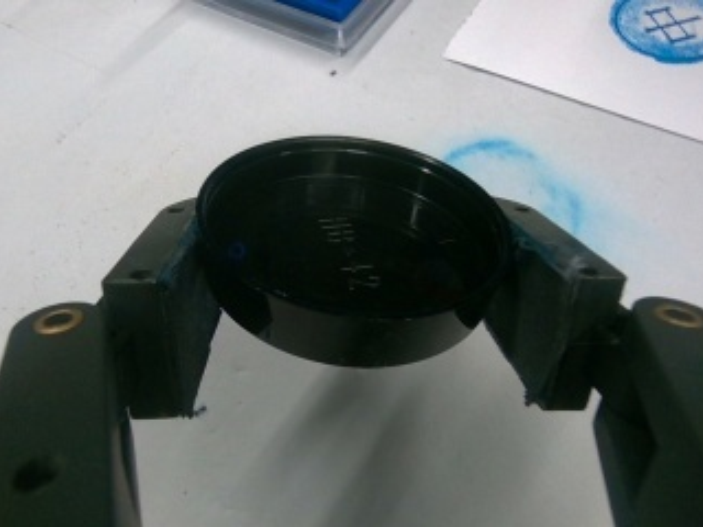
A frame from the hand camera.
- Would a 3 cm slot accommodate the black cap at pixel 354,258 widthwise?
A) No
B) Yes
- A
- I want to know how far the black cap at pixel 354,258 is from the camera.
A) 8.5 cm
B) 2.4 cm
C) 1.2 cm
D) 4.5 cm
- A
